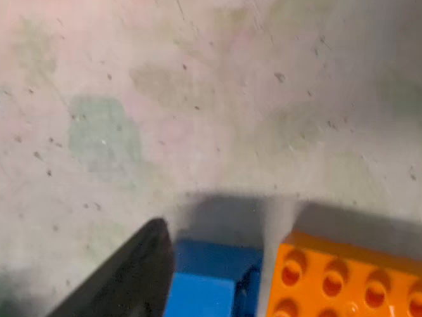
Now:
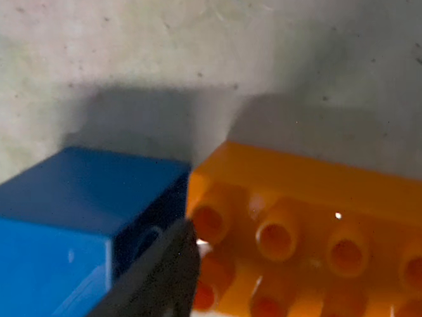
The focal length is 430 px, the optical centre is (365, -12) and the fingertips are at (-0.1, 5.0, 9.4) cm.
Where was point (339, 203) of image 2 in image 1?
[368, 265]
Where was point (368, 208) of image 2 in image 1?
[386, 269]
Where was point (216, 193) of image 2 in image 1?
[294, 256]
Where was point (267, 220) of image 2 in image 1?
[326, 273]
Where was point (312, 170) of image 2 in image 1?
[347, 249]
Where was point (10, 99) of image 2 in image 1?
[144, 204]
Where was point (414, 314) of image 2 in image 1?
out of view
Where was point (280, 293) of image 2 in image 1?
out of view
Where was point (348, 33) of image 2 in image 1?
[370, 160]
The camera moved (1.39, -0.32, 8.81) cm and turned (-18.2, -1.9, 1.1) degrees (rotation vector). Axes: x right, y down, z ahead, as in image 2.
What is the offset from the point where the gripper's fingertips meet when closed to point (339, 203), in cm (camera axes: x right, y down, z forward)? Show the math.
Same point in image 1: (368, 265)
Lens distortion: small, but non-square pixels can throw off triangulation
Depth ≈ 9.6 cm
Right of the camera ≈ -0.6 cm
Down from the camera ≈ 4.5 cm
Offset = (right, down, depth) - fingertips = (-0.6, 4.5, 9.6) - (-0.1, 5.0, 9.4) = (-0.5, -0.5, 0.2) cm
Would the fingertips close on that exact spot? yes
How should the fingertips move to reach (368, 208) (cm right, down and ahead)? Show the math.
Same point in image 1: (386, 269)
Lens distortion: small, but non-square pixels can throw off triangulation
Depth ≈ 9.5 cm
Right of the camera ≈ 0.1 cm
Down from the camera ≈ 4.6 cm
Offset = (right, down, depth) - fingertips = (0.1, 4.6, 9.5) - (-0.1, 5.0, 9.4) = (0.2, -0.4, 0.1) cm
Would the fingertips close on that exact spot? yes
